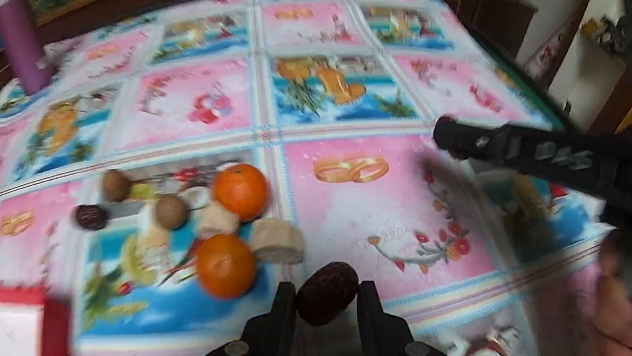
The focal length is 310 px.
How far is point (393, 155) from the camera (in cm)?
22.7
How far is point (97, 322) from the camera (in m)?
0.137
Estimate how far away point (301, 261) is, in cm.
17.2
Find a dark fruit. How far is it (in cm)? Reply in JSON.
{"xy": [326, 295], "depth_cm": 11.5}
